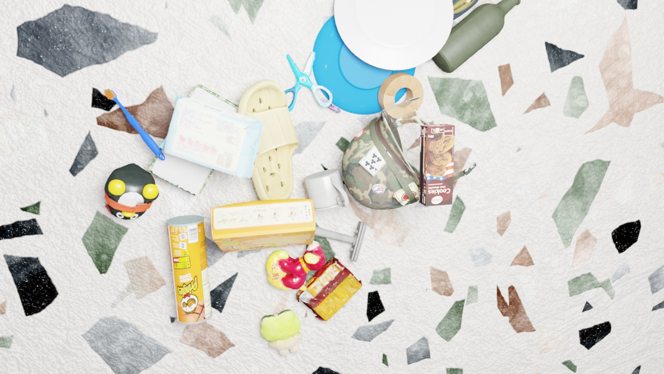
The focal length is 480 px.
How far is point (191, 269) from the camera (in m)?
0.960
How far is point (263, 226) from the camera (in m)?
0.924
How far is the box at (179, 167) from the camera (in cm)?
96.1
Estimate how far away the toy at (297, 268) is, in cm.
104.2
